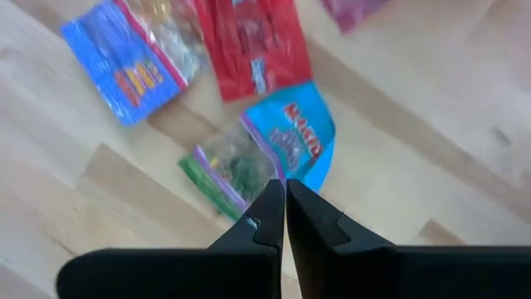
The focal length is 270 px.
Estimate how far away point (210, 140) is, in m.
0.17
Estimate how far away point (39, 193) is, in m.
0.19
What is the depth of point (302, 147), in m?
0.16
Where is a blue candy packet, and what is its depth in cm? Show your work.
Pixel: (275, 145)
Edges: (207, 197), (331, 119)
Size in the image = √((331 − 207)² + (197 − 119)²) = 146 px
Physical size ≈ 9.1 cm
Depth = focal length × physical size ÷ size in the image = 270 × 9.1 ÷ 146 = 16.8 cm
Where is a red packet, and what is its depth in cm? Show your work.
Pixel: (255, 42)
Edges: (209, 53), (300, 26)
Size in the image = √((300 − 209)² + (53 − 26)²) = 95 px
Physical size ≈ 5.3 cm
Depth = focal length × physical size ÷ size in the image = 270 × 5.3 ÷ 95 = 15.1 cm
